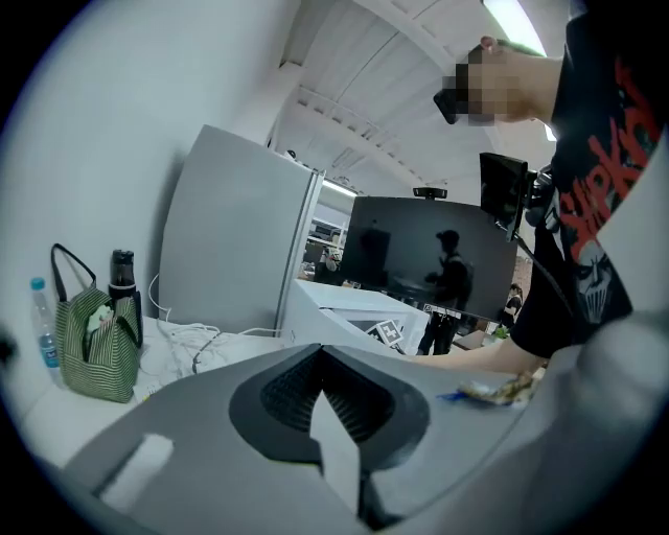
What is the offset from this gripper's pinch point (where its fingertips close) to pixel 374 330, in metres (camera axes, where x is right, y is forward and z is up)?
(0.088, 0.268, -0.114)

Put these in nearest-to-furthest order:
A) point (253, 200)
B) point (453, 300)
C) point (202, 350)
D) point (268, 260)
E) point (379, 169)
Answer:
point (202, 350)
point (253, 200)
point (268, 260)
point (453, 300)
point (379, 169)

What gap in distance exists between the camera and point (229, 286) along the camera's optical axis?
1.777 feet

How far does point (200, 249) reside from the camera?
459mm

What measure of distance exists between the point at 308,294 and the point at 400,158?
265.8 centimetres

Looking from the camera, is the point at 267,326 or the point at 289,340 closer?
the point at 289,340

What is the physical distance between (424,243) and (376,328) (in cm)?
82.9

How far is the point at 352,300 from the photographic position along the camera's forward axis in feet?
1.594

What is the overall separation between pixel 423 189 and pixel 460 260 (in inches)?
23.69

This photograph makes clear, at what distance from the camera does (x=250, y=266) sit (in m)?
0.579

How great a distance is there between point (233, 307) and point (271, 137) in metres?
1.515

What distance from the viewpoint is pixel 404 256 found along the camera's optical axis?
1045mm

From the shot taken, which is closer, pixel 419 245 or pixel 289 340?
pixel 289 340

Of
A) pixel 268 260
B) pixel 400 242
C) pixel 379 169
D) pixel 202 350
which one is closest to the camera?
pixel 202 350

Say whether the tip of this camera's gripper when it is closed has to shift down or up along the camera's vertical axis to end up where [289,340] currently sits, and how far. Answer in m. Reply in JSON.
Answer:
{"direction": "down", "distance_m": 0.205}

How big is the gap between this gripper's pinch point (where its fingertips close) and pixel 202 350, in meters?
0.522

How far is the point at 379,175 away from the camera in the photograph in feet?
8.936

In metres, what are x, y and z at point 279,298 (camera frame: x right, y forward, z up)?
(-0.258, 0.677, -0.150)

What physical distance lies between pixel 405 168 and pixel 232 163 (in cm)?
268.1

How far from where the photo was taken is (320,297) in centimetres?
42.8

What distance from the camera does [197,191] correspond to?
412 mm

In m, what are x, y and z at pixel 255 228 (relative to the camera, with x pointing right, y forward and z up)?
(-0.316, 0.564, 0.143)

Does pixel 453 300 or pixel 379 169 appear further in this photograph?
pixel 379 169

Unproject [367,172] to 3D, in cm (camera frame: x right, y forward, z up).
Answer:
(58.8, 277.1, 178.8)

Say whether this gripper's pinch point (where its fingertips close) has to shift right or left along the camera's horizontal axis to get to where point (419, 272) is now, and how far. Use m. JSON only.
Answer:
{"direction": "right", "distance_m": 0.545}

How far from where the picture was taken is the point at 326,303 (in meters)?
0.383

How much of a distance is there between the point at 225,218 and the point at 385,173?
2938mm
